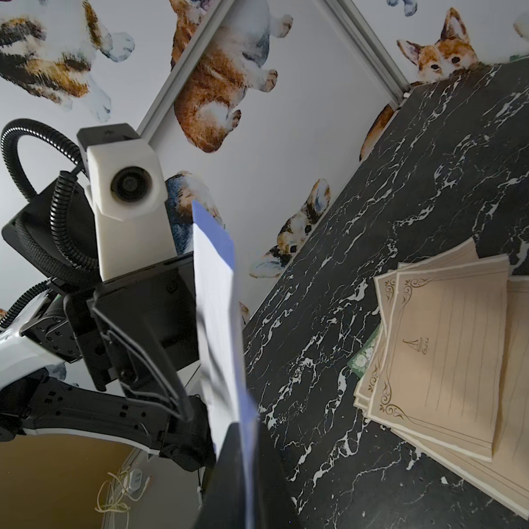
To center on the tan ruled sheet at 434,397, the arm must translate right.
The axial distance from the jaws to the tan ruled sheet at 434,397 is 15.7 centimeters.
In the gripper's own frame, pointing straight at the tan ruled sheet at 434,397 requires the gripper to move down.
